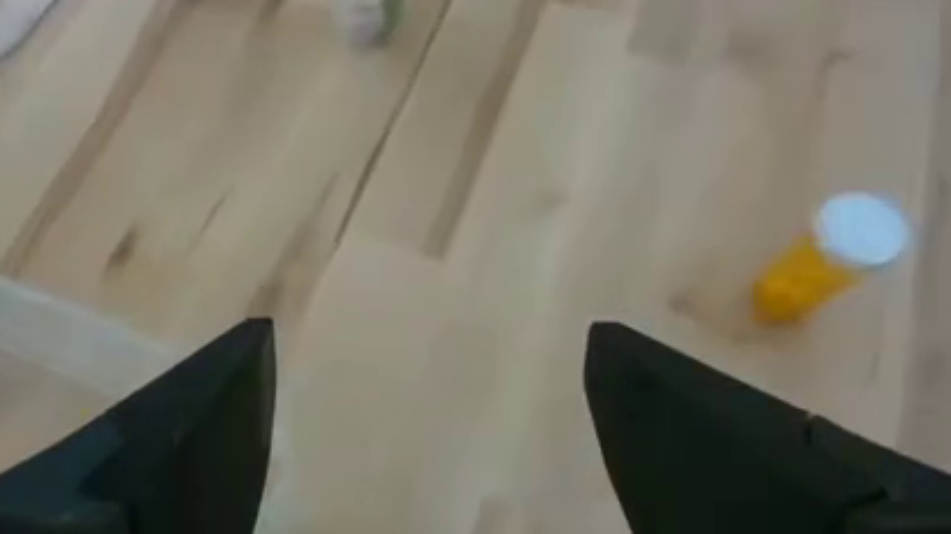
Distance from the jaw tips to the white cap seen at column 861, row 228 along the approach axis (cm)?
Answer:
12.9 cm.
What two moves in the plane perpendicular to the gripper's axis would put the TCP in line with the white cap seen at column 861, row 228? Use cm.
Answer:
Right 15.0 cm; down 2.9 cm.
